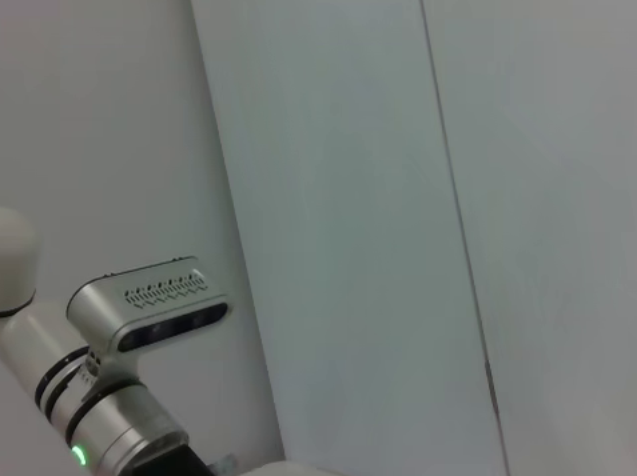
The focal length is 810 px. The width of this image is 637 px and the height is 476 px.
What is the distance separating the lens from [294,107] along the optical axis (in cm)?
85.2

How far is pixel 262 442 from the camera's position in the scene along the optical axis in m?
1.03

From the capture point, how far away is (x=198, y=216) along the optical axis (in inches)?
39.09

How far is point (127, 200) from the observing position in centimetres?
94.2

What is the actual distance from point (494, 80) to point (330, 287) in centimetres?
32.7

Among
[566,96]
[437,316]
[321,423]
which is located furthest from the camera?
[321,423]

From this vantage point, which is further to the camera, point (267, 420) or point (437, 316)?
point (267, 420)

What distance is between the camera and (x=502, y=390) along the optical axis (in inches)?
26.55

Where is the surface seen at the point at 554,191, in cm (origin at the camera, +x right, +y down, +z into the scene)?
(17.1, -3.4, 58.7)

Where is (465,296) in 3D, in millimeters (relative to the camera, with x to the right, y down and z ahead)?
(126, 50, 691)

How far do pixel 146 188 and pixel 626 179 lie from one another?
58.4 cm

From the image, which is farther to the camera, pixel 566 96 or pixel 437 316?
pixel 437 316

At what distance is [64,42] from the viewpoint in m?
0.90

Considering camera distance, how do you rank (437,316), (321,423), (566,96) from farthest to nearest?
(321,423) > (437,316) > (566,96)

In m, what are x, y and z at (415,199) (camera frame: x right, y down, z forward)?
(0.087, -0.035, 0.720)

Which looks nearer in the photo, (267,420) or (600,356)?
(600,356)

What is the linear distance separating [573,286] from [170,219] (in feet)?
1.74

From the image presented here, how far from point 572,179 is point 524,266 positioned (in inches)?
3.38

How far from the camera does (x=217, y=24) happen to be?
94.9 centimetres

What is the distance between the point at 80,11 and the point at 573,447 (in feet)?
2.25

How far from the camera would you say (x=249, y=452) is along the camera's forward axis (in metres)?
1.02

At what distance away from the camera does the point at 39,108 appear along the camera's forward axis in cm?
88.8

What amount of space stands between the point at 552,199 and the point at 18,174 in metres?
0.57
